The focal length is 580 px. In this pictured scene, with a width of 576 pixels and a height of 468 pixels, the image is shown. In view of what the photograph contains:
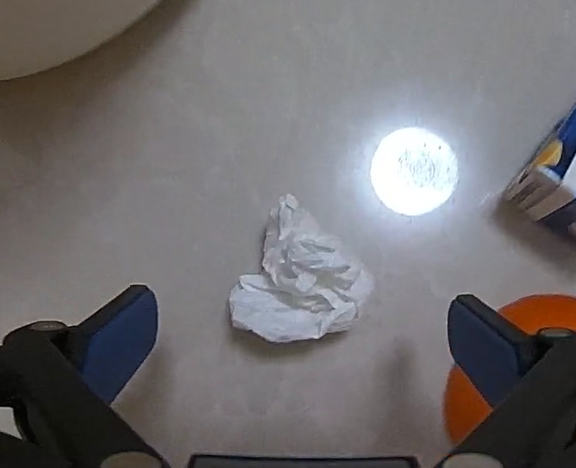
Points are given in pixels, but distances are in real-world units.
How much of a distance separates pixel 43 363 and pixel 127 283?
5.98 inches

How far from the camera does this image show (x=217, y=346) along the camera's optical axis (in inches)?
8.91

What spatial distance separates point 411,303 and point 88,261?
0.136 meters

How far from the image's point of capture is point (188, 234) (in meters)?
0.232

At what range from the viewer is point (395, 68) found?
234 millimetres

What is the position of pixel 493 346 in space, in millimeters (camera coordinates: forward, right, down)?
(103, 39, 22)

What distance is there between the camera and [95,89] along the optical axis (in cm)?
24.2

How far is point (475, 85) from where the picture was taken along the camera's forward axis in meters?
0.232

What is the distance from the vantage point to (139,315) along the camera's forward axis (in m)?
0.122

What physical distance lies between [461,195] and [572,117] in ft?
0.185

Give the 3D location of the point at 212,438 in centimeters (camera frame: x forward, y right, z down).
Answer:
(22.2, -3.1, 8.5)

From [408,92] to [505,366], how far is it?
160 millimetres

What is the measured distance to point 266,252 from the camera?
223 mm

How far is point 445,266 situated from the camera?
22.4 cm

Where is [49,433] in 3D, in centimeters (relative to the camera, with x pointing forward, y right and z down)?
(6.7, -3.1, 2.7)

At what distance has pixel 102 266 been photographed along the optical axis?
0.233 meters

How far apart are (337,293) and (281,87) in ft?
0.295

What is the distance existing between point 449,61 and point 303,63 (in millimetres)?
64
